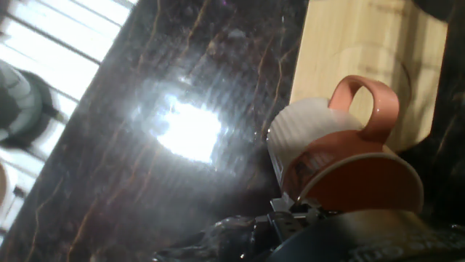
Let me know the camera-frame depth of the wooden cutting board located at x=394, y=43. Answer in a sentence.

The scene depth at the wooden cutting board located at x=394, y=43 is 34.7 cm.

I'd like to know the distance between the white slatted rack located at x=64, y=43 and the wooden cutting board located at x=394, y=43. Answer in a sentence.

The straight-line distance between the white slatted rack located at x=64, y=43 and the wooden cutting board located at x=394, y=43 is 34.3 cm.

